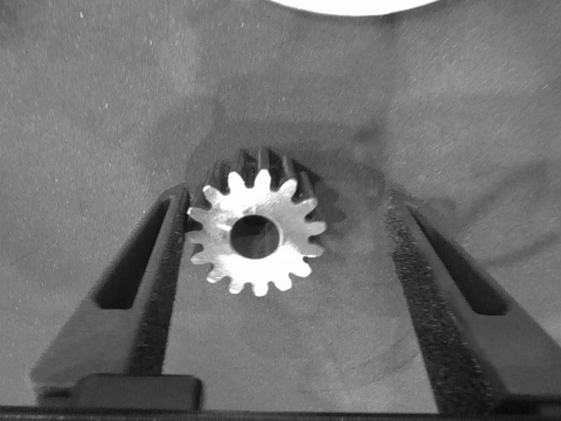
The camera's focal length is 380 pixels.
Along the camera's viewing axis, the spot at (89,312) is 0.073 m out.
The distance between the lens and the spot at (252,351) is 0.163 m.
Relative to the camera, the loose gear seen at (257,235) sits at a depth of 0.123 m.
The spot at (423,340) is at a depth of 0.094 m.
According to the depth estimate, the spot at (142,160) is 0.126 m from the camera.
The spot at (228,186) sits 0.113 m from the camera.
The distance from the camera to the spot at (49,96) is 0.116 m.
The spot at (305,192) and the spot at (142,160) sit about 0.057 m from each other.
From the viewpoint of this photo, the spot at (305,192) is 0.113 m away.
